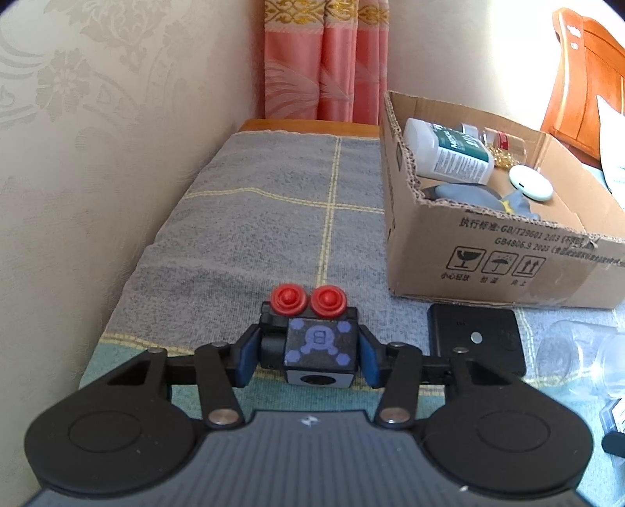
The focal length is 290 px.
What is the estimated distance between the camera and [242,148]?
0.313 m

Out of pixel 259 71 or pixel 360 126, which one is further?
pixel 259 71

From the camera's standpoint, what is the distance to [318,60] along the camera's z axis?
393 millimetres

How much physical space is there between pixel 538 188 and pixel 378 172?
0.185 meters

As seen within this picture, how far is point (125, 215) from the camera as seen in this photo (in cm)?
19.4

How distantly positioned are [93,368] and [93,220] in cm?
9.9

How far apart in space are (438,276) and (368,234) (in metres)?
0.077

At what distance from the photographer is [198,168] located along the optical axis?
0.296m

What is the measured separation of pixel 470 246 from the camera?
138mm

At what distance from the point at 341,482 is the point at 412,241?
12.3 cm

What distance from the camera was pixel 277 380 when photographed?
147 millimetres

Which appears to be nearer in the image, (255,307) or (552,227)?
(552,227)

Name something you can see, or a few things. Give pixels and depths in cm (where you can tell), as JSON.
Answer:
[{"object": "clear plastic jar", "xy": [577, 358]}, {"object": "small black cube toy", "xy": [319, 353], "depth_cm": 12.5}, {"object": "green label", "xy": [449, 154], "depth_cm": 22.3}, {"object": "cardboard box", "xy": [504, 261], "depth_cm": 14.2}]

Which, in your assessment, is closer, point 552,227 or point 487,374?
point 487,374

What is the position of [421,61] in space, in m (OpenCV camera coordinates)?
(0.386, -0.689, 0.773)

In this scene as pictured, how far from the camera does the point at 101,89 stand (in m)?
0.135

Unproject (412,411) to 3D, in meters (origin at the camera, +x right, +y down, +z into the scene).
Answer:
(0.025, 0.036, 0.061)

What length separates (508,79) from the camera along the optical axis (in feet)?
2.382
